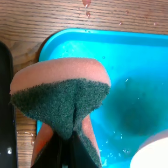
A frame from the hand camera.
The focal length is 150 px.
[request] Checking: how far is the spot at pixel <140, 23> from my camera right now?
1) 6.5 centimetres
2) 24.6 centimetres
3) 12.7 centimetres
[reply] 2
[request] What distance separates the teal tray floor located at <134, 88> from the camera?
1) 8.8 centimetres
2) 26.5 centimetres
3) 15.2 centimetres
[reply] 2
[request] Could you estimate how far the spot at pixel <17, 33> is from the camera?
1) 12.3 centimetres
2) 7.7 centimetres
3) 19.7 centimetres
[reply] 3
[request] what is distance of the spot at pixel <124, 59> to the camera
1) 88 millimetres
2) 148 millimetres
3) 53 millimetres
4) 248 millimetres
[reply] 4
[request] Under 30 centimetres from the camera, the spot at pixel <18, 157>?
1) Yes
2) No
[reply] 1
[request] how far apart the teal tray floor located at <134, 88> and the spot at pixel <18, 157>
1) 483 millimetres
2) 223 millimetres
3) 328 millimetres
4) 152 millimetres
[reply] 2
